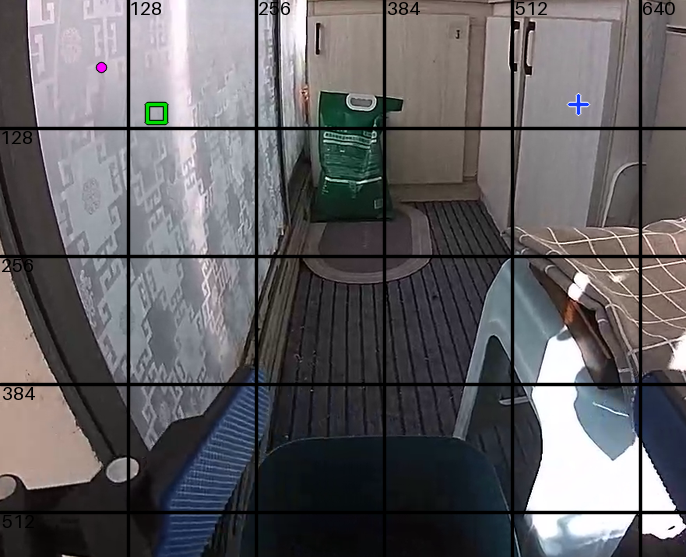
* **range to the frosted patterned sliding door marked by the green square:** 18.0 inches.
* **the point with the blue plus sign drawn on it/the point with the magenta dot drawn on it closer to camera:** The point with the magenta dot drawn on it.
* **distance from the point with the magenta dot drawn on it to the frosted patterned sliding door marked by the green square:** 4.8 inches.
